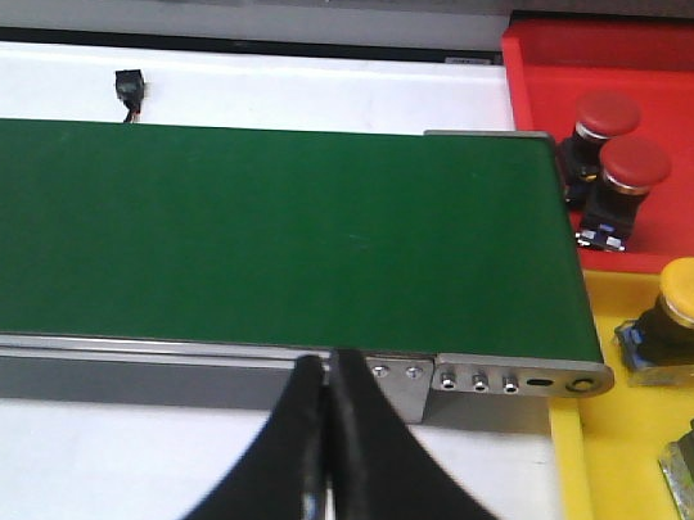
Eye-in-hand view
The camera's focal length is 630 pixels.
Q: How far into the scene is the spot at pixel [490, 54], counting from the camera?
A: 537 mm
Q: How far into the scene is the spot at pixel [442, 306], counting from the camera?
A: 309 mm
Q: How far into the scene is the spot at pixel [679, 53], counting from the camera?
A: 514 mm
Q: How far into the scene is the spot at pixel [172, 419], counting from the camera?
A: 345 mm
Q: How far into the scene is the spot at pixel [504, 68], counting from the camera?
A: 533 mm
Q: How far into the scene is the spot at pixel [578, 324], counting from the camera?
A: 304 mm
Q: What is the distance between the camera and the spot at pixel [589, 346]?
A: 297 mm
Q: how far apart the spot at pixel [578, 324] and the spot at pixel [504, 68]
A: 299 mm
